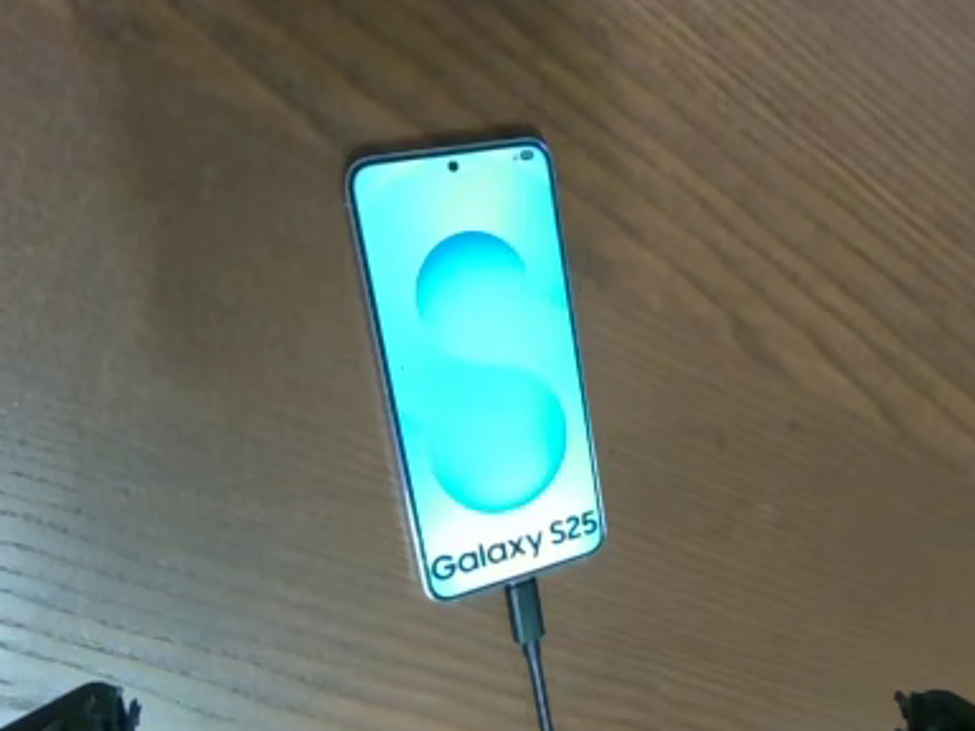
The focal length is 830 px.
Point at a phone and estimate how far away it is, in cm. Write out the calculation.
Position in the image: (458, 227)
Edges: (443, 148), (523, 577)
Span in the image = √((523 − 443)² + (577 − 148)²) = 436 px
Actual span ≈ 14.5 cm
Distance = focal length × actual span / span in the image = 830 × 14.5 / 436 = 27.6 cm
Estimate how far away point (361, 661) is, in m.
0.278
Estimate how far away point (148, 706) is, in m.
0.250
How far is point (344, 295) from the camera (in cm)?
25.8
